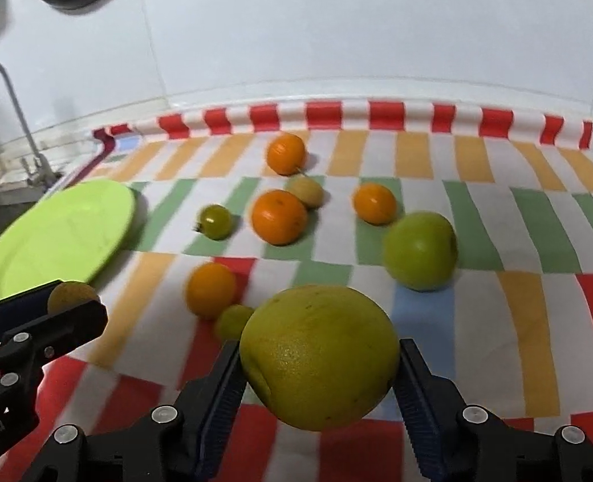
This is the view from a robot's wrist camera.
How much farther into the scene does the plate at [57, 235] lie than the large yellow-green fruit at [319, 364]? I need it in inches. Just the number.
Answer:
9.2
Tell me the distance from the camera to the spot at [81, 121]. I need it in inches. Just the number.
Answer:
19.5
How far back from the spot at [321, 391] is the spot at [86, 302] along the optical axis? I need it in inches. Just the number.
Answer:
2.1
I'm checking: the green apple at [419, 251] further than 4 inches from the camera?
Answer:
Yes.
